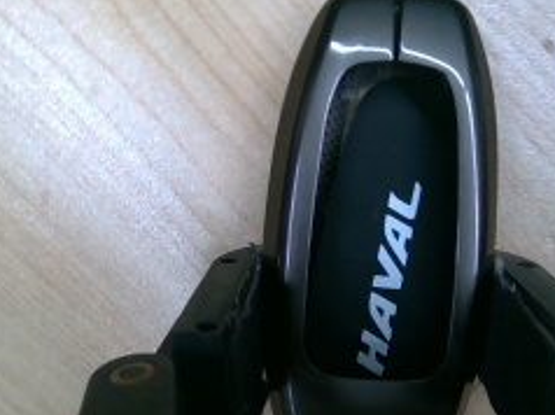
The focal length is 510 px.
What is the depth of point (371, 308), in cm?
8.2
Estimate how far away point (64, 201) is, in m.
0.103
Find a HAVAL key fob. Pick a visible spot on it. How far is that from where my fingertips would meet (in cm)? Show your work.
Where the fingertips would meet: at (370, 299), depth: about 11.2 cm
HAVAL key fob: at (376, 243), depth: about 8.1 cm
Ahead = object depth - fingertip depth = 8.1 - 11.2 = -3.1 cm
Right of the fingertips: about -0.1 cm
Down from the fingertips: about -1.1 cm
Distance = sqrt(ahead^2 + right^2 + down^2) = sqrt((-3.1)^2 + (-0.1)^2 + (-1.1)^2) = 3.3 cm
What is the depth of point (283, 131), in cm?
7.9
